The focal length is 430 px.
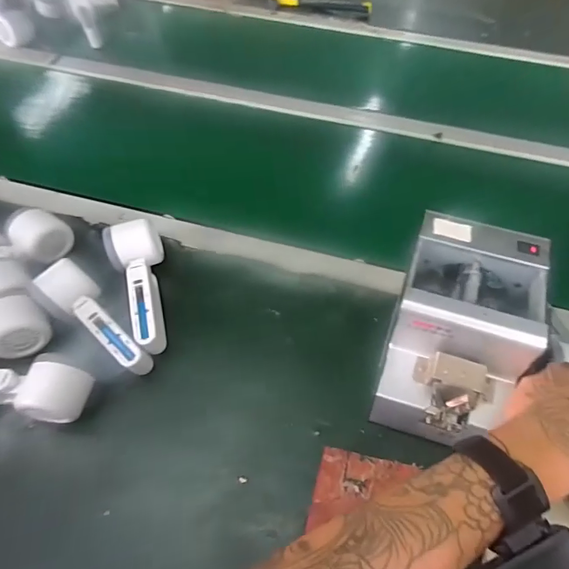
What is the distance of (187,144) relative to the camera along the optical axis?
1.41 metres

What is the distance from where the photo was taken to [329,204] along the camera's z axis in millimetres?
1658

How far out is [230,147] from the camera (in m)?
1.47

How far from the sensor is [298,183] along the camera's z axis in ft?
5.13

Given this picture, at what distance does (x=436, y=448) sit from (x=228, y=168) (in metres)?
1.26

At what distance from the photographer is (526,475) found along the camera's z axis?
0.893ft

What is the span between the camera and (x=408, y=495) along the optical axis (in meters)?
0.28

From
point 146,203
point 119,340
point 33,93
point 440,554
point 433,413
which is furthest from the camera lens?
point 146,203

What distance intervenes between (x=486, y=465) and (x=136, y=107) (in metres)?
1.33

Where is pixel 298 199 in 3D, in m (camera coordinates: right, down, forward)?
(0.059, -0.315, 1.587)

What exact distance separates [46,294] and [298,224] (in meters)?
1.20

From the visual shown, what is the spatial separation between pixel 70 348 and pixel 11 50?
0.76 metres

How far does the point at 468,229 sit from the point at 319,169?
1208 mm

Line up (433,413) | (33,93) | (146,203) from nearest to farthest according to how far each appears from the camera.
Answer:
1. (433,413)
2. (33,93)
3. (146,203)

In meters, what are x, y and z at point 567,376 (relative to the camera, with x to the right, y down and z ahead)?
(0.234, 0.076, 0.331)

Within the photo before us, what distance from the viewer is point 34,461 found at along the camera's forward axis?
18.56 inches

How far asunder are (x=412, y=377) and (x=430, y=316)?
66 millimetres

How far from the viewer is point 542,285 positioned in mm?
361

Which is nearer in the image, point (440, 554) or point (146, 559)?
point (440, 554)

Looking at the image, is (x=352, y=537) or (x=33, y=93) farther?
(x=33, y=93)

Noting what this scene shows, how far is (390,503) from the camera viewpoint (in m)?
0.28

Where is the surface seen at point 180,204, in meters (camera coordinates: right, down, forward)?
(-0.333, -0.265, 1.457)

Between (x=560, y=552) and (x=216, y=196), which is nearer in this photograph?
(x=560, y=552)
